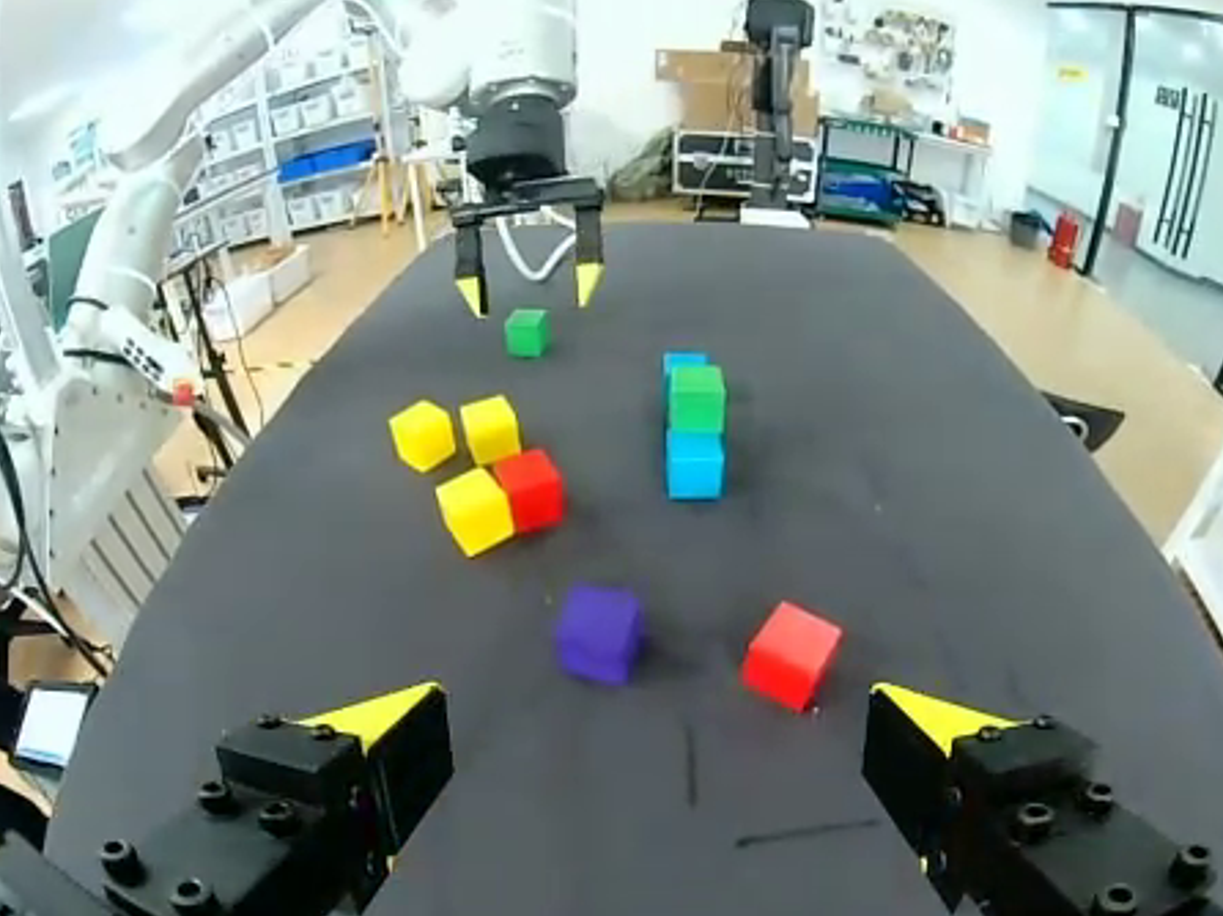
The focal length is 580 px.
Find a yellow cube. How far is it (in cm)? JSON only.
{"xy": [475, 508], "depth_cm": 28.5}
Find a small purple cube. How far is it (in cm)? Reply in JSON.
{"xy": [601, 618], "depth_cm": 23.3}
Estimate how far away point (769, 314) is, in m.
0.536
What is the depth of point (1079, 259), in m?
3.431
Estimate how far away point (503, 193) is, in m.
0.431
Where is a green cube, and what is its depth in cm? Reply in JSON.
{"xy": [695, 385], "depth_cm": 32.1}
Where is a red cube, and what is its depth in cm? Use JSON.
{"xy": [791, 654], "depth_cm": 22.2}
